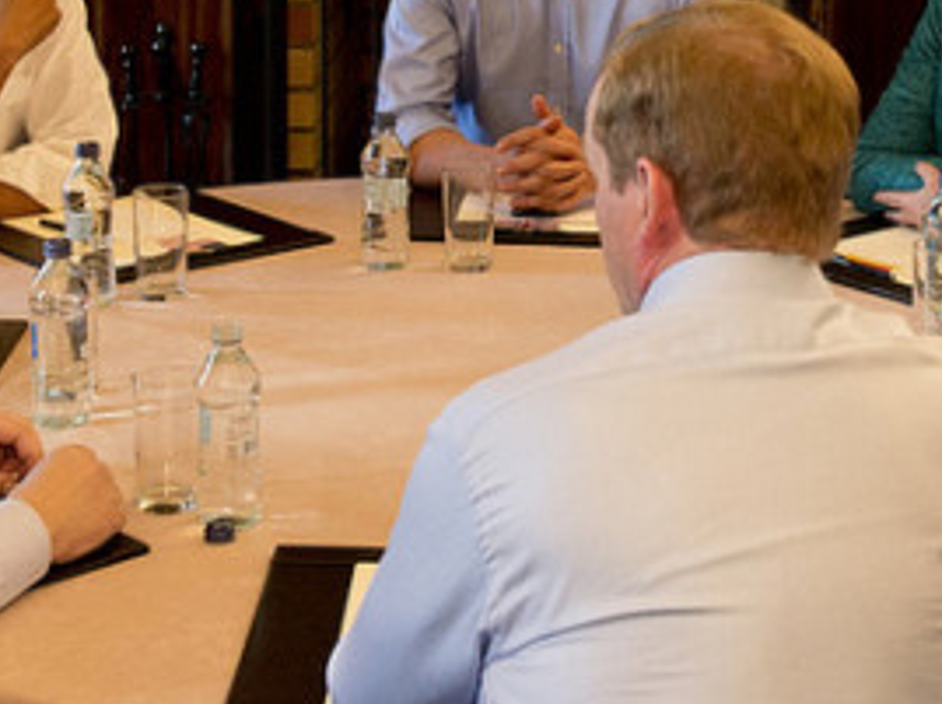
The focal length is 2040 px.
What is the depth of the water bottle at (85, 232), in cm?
244.9
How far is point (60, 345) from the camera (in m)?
2.045
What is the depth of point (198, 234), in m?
2.793
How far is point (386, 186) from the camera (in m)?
2.680
